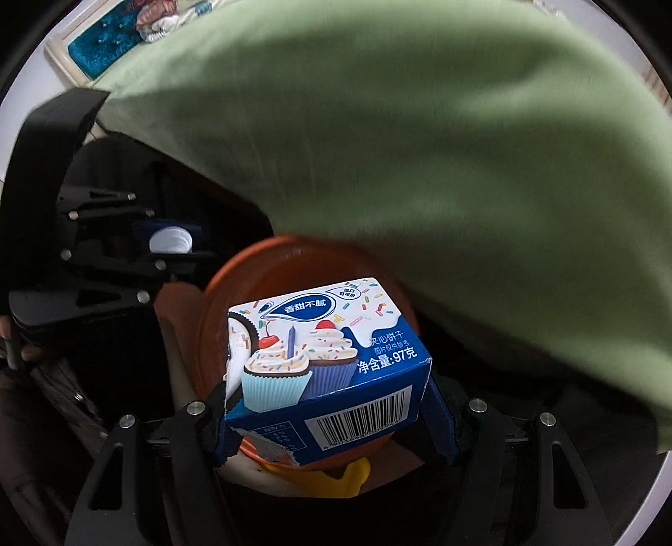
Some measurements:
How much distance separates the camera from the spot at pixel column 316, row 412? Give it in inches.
3.1 inches
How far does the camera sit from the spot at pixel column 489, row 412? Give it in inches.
2.8 inches
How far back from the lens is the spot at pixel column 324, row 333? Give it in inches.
3.7 inches
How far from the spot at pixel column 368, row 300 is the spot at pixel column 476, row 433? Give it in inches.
2.6 inches
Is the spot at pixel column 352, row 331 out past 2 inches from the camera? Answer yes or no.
yes
